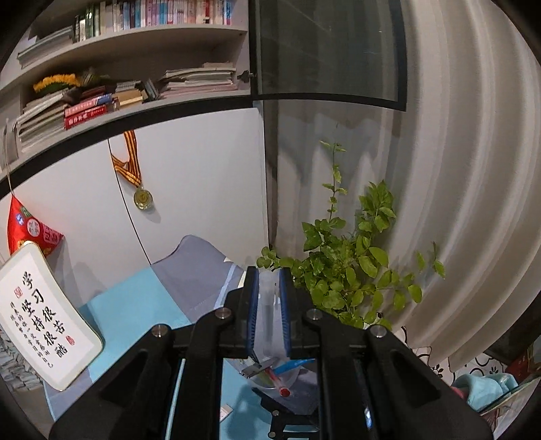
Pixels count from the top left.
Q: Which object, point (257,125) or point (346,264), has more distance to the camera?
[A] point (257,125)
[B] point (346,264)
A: A
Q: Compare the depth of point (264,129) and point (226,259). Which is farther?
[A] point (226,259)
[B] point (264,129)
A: B
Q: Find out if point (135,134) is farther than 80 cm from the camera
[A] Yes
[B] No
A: B
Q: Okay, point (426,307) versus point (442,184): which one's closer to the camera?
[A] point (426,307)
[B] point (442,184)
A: B
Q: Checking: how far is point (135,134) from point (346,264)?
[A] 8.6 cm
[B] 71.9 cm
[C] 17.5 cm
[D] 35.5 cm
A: B
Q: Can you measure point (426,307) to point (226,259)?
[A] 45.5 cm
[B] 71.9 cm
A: B
